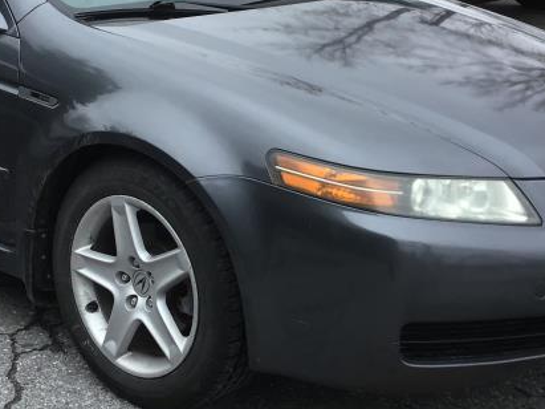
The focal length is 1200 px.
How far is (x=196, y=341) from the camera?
3162 mm

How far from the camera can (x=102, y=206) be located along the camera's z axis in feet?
10.9

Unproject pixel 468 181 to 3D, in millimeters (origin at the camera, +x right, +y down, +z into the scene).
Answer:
(479, -59, 2989)

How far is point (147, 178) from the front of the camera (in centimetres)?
318

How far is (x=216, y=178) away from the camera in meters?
3.03

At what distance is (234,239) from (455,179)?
1.85 ft

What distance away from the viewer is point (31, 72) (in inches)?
136

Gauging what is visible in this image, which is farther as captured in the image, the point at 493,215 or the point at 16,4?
the point at 16,4

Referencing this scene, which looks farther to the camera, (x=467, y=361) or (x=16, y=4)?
(x=16, y=4)

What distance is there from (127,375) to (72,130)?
70 cm

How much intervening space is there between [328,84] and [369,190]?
0.42 metres

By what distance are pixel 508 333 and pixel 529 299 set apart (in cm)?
12

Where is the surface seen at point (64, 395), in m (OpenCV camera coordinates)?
(-0.60, 0.55, 3.48)

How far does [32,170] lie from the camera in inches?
136

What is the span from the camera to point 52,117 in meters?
3.40

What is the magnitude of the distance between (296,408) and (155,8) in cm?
126

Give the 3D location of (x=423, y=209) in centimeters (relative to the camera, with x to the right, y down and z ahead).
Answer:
(36, 1, 294)

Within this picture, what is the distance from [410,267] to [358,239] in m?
0.14

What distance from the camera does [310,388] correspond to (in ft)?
11.7

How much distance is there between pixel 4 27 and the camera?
3542 mm
